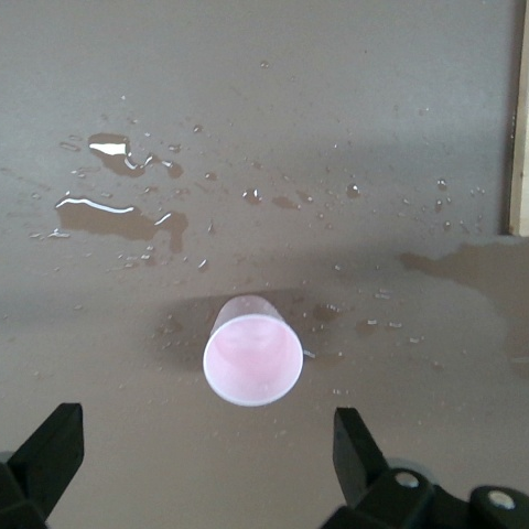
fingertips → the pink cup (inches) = 8.3
